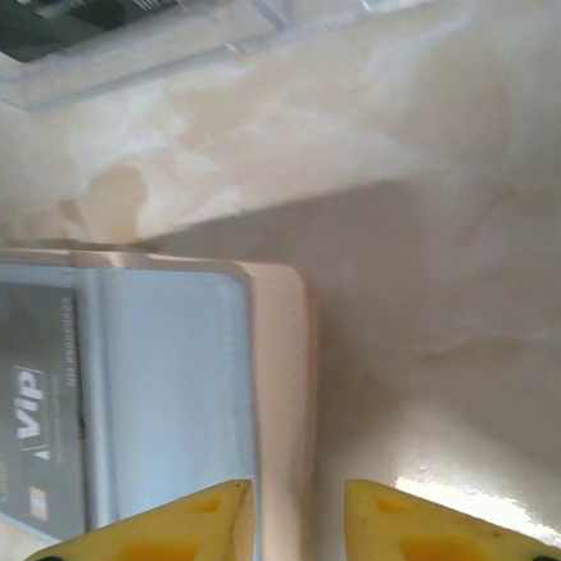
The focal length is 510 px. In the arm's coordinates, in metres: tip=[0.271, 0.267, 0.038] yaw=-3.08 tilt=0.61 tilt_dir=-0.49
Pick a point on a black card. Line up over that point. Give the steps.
Black card: pixel (27, 320)
Spot straight below the gripper: (366, 446)
Error right in the image: about -0.107 m
Error up in the image: about 0.025 m
Image right, in the arm's axes = (cos(yaw), sin(yaw)) = (cos(-3.08), sin(-3.08)) = (-0.998, -0.062)
Image up, in the arm's axes = (-sin(yaw), cos(yaw)) = (0.062, -0.998)
Move = error right * image right + error up * image up = -0.107 * (-0.998, -0.062) + 0.025 * (0.062, -0.998) = (0.108, -0.018) m
Target = tip + move = (0.271, 0.267) + (0.108, -0.018) = (0.379, 0.249) m
Distance to move = sqrt(0.108^2 + (-0.018)^2) = 0.109 m
Lined up to begin with (within 0.02 m)? 0.109 >= 0.02, so no
